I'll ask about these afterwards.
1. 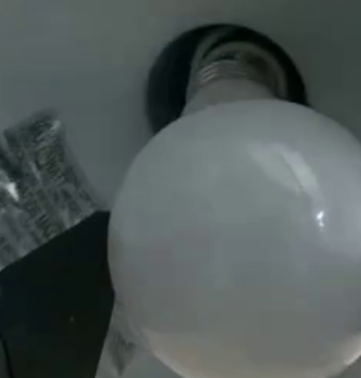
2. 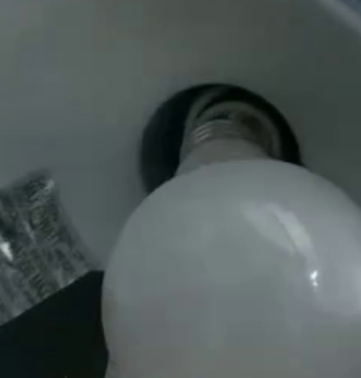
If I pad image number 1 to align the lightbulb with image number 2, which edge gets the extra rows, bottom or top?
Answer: Top.
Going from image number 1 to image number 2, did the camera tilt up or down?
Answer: Up.
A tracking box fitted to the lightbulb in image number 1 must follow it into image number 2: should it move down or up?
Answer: Down.
